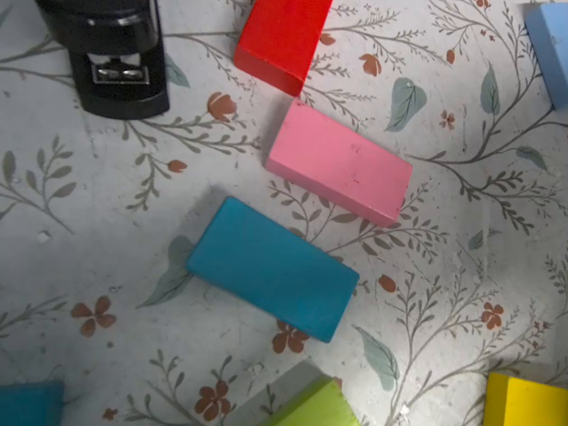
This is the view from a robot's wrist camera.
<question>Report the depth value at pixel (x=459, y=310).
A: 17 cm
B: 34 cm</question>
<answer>A</answer>
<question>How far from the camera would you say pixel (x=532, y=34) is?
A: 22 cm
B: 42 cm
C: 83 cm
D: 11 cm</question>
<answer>A</answer>
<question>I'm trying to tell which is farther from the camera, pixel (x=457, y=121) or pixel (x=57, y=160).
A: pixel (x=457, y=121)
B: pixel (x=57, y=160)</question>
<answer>A</answer>
